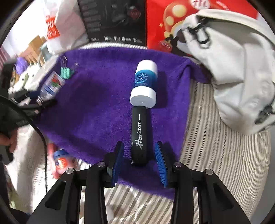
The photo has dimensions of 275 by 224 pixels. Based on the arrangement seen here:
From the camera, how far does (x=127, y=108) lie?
0.162 meters

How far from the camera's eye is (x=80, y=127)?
0.506 feet

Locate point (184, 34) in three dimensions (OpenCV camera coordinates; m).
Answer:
(0.080, -0.146, 0.131)

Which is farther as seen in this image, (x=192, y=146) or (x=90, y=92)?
(x=90, y=92)

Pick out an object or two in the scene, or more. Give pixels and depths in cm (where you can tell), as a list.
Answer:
- black case (139, 136): 13.4 cm
- bottle (51, 86): 16.6 cm
- grey drawstring bag (232, 68)

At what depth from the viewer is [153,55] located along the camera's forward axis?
0.175 meters

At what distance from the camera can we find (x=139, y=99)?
0.138 m

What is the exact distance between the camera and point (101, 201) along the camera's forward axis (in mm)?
44

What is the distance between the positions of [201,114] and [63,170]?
0.240m

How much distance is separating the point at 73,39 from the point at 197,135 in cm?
44.5

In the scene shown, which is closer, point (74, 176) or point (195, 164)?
point (74, 176)

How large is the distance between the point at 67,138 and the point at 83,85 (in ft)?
0.363

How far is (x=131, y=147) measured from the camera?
13.0 centimetres

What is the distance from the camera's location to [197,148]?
138 millimetres

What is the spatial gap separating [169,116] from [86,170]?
0.128 m

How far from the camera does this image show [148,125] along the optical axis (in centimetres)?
14.6

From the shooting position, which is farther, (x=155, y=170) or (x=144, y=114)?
(x=144, y=114)

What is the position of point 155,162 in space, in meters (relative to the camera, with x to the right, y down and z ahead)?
(0.021, 0.058, 0.128)
